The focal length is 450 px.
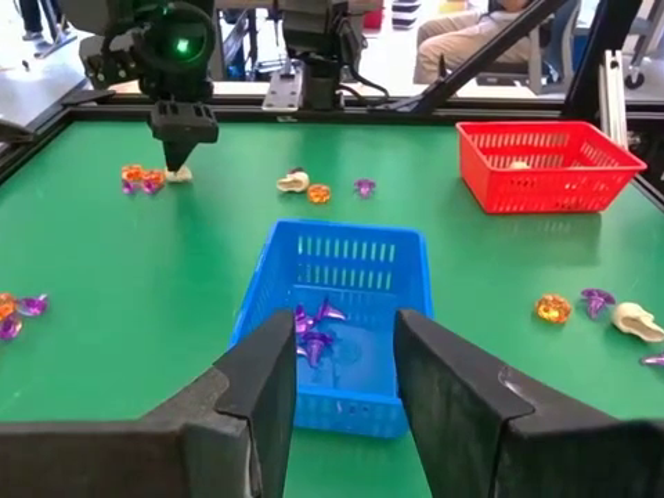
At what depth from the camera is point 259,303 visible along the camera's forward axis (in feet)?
0.934

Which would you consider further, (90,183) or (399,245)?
(90,183)

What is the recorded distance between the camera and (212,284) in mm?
370

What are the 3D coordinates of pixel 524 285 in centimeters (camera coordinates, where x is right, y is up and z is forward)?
(16.2, -3.1, 38.8)

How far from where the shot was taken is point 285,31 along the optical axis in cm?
58.3

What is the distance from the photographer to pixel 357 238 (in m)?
0.344

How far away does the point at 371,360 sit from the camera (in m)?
0.310

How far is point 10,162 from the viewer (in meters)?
0.507

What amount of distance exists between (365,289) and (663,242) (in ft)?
0.988

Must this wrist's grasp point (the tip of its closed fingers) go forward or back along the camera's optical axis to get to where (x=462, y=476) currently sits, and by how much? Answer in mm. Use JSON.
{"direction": "back", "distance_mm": 39}

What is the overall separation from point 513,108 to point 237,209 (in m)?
0.450

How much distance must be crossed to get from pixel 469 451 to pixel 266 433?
3.1 cm

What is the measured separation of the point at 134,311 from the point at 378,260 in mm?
194

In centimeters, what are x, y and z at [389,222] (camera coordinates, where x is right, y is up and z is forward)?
(5.7, 2.7, 45.5)

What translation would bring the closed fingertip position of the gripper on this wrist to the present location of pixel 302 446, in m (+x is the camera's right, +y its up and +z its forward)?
(-0.020, -0.095, 0.148)

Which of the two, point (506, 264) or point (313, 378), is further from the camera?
point (506, 264)

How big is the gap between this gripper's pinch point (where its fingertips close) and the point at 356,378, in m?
0.197

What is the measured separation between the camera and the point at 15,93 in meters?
3.169

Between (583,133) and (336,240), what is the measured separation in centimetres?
35.3

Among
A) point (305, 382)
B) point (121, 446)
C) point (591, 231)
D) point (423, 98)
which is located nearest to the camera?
point (121, 446)

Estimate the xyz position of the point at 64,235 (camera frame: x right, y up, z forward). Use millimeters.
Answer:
(-258, 13, 414)

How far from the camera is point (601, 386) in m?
0.307

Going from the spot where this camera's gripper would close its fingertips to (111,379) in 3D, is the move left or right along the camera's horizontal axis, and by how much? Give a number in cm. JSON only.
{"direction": "left", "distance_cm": 14.9}

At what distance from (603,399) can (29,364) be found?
383 millimetres

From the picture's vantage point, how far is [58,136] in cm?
59.1

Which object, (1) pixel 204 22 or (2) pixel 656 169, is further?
(2) pixel 656 169

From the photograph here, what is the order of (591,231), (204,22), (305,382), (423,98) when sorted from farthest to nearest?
1. (423,98)
2. (591,231)
3. (204,22)
4. (305,382)
